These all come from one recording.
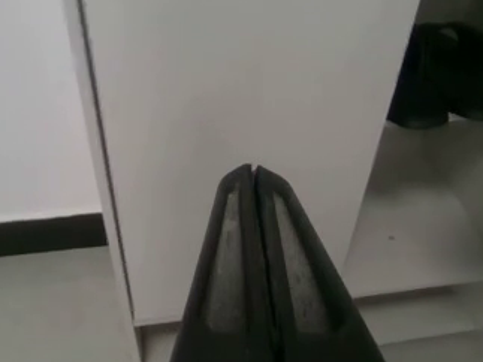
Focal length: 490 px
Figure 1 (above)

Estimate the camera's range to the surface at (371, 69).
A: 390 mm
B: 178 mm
A

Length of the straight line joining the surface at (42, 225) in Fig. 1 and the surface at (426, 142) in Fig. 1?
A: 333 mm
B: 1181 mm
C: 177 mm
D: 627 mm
D

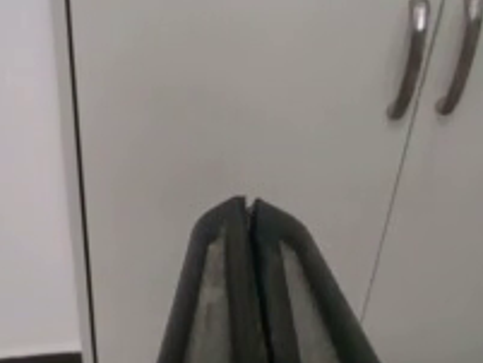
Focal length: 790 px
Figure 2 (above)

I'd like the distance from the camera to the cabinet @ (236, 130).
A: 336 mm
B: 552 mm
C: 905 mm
B

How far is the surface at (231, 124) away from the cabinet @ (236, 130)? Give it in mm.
8 mm

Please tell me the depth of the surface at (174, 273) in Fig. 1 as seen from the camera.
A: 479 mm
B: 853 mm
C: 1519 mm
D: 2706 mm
A

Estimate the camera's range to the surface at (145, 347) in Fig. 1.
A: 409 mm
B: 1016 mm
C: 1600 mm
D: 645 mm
D

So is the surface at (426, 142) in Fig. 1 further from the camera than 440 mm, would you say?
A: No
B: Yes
B

